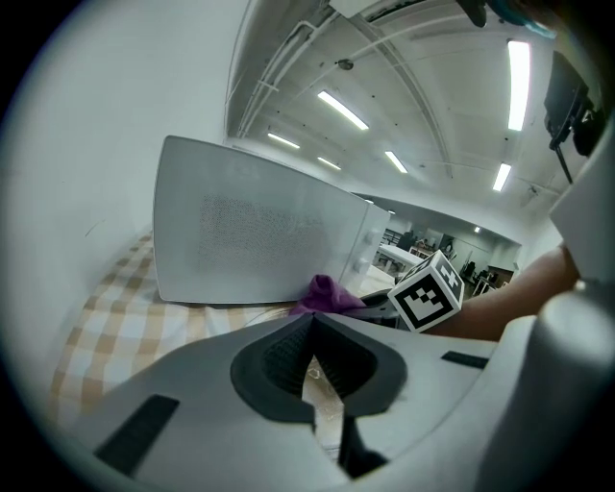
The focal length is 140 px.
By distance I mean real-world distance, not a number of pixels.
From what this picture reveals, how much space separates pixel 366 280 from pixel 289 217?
1.485ft

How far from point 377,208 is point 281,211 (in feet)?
0.724

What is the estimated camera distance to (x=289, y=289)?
0.920ft

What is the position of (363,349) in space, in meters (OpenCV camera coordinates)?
(0.027, 0.053, 0.061)

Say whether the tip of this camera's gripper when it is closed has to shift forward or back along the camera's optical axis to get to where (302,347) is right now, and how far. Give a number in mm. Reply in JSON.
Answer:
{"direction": "back", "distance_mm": 23}

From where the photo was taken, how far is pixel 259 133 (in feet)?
13.816

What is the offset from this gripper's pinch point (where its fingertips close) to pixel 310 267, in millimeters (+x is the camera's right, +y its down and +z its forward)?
(-6, -6, 173)

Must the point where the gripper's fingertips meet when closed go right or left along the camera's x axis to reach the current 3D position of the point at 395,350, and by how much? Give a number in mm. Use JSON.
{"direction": "right", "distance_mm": 33}

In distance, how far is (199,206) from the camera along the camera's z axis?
0.519ft

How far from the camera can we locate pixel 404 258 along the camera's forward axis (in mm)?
1432

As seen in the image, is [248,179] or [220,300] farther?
[220,300]

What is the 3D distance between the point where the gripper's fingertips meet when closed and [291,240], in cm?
14.9

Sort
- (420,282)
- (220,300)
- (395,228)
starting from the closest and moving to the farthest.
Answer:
1. (420,282)
2. (220,300)
3. (395,228)

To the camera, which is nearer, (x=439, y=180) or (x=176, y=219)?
(x=176, y=219)

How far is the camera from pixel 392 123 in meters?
2.637

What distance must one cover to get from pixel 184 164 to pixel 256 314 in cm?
26.0

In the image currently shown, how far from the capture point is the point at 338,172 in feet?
18.834

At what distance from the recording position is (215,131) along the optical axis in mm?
1713

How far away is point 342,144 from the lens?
439.9cm

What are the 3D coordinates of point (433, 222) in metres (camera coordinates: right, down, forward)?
(4.512, -0.768, 4.307)

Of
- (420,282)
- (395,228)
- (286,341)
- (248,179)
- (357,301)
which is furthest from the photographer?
(395,228)

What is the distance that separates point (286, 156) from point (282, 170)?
18.734 feet

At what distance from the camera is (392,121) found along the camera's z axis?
8.431ft

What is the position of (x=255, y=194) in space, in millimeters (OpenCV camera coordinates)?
(-75, -68, 188)

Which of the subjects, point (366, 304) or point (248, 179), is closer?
point (248, 179)

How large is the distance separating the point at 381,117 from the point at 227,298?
4.351 metres

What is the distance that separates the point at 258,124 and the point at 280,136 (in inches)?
35.13
